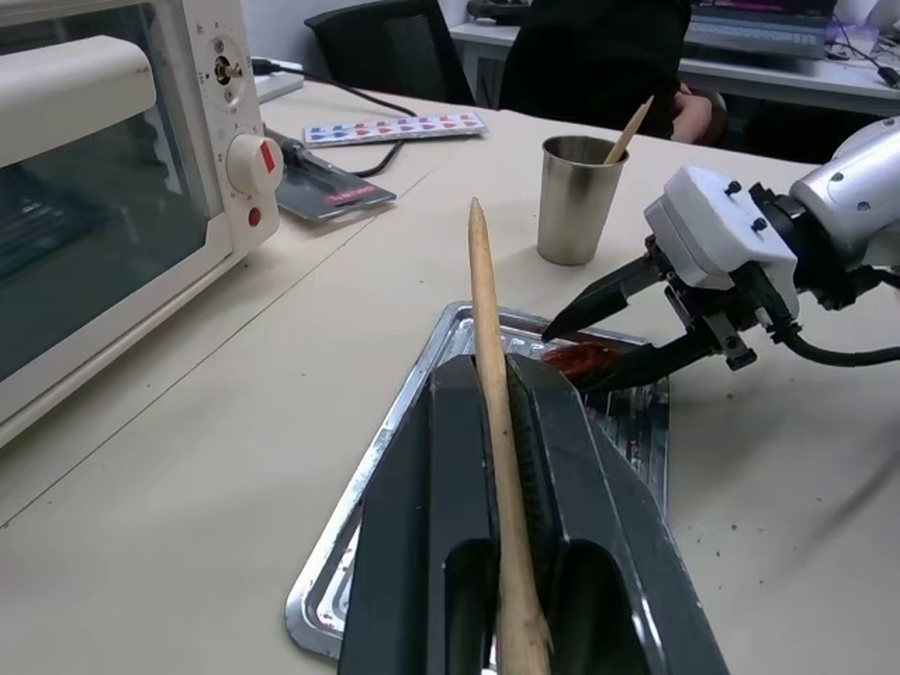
<question>how wide the cup is, in cm? Just the number.</question>
<answer>5.3</answer>
<question>How long is the cup from one end to the other, in cm? Just the number.</question>
<answer>11.1</answer>
<question>What distance is the thin stick near column 523, row 633 from the camera at, in cm? Just the number.</question>
<answer>6.2</answer>
<question>I want to know how far the cup is from the camera. [cm] Just the number.</question>
<answer>41.3</answer>
